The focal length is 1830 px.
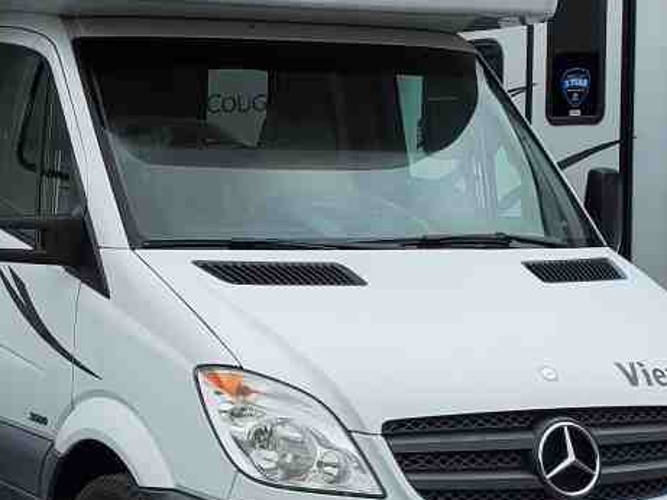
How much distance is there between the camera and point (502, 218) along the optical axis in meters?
6.19

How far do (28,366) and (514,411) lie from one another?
1721 mm

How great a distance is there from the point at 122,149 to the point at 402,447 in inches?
56.9

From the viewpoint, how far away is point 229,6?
19.5ft

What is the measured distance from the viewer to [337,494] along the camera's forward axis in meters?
4.94

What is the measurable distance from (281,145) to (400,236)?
0.49 meters

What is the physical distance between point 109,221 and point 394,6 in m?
1.28

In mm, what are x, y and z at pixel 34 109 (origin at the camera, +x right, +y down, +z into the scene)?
(-1011, -478, 6131)

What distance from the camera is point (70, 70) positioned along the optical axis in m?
5.92

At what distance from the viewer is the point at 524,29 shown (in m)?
8.81

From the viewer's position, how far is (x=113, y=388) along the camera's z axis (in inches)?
212

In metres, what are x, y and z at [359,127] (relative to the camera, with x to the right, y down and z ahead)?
(0.09, -0.41, 6.16)

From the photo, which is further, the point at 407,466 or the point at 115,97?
the point at 115,97

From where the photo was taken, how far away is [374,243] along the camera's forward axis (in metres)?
5.83

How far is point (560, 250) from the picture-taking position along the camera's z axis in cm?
613

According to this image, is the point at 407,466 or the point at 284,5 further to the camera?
the point at 284,5

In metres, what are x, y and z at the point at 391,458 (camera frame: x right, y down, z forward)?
(0.15, 0.56, 4.97)

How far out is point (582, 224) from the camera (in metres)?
6.37

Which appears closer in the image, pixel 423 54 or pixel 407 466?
pixel 407 466

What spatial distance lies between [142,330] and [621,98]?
362 cm

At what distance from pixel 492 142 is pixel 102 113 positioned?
1.42 meters
